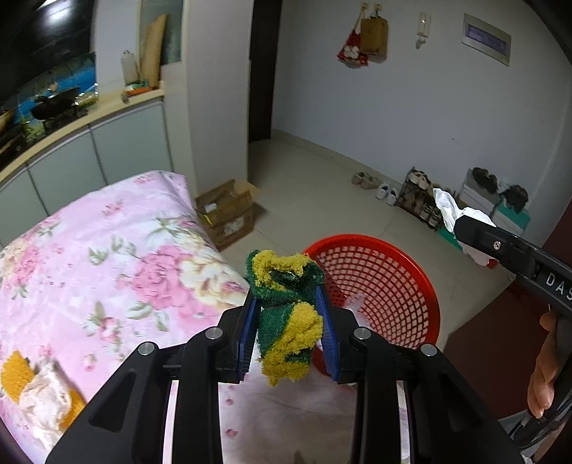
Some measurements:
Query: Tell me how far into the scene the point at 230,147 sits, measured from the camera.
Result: Maybe 100.8 cm.
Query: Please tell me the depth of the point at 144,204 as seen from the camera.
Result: Maybe 30.0 cm.
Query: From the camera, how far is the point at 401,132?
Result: Depth: 146.6 cm.
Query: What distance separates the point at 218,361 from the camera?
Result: The point at 218,361 sits about 6.2 cm away.
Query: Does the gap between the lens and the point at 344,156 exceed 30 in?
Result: yes
